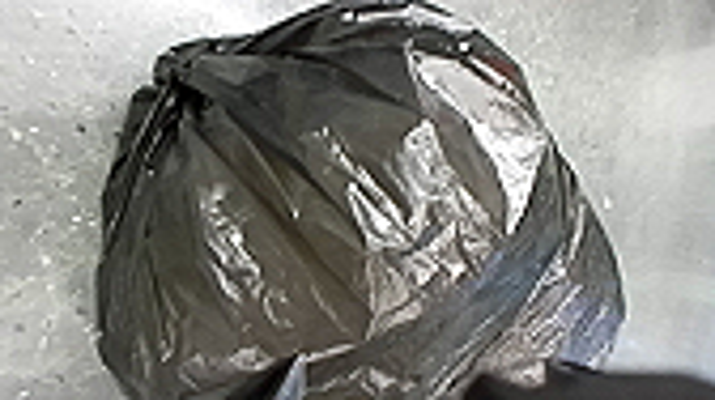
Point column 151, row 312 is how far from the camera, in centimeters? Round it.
15 centimeters
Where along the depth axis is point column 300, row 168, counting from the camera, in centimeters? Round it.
14 centimeters
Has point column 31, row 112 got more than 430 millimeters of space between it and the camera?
Nope
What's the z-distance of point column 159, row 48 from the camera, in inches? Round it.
11 inches
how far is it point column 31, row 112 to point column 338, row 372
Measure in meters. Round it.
0.23 meters
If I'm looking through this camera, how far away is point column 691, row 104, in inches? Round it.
38 inches
